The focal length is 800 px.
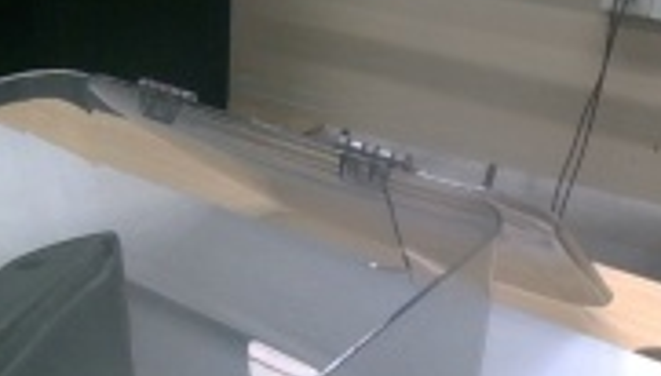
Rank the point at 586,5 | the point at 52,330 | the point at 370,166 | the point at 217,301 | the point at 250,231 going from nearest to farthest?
the point at 52,330 → the point at 370,166 → the point at 250,231 → the point at 217,301 → the point at 586,5

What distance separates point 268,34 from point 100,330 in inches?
67.91

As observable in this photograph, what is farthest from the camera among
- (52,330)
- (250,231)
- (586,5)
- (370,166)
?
(586,5)

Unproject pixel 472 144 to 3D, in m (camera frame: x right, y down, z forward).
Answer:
(0.292, -0.088, 1.598)

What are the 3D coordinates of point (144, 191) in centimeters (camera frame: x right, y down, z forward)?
(-8.2, 0.2, 36.5)

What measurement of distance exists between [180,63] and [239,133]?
119.7cm

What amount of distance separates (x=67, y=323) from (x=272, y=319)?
0.896 feet

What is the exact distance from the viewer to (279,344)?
342 millimetres

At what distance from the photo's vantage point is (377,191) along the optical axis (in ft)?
0.92

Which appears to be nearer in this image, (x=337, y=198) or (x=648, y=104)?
(x=337, y=198)

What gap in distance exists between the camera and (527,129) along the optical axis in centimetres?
151.5

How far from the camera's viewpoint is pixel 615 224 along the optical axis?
72.59 inches

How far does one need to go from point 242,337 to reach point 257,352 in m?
0.01

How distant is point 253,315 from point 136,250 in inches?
2.80

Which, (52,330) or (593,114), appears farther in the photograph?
(593,114)

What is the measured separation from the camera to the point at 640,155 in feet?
4.64

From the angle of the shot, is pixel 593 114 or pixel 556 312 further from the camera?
pixel 593 114

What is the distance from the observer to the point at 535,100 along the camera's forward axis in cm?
148.4

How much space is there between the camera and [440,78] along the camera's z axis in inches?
62.32

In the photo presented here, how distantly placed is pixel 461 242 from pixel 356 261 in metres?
0.05

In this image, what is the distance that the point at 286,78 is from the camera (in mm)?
1790

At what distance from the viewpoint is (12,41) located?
1568mm

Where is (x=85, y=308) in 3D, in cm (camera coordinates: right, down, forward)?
(-2.4, 1.2, 8.2)
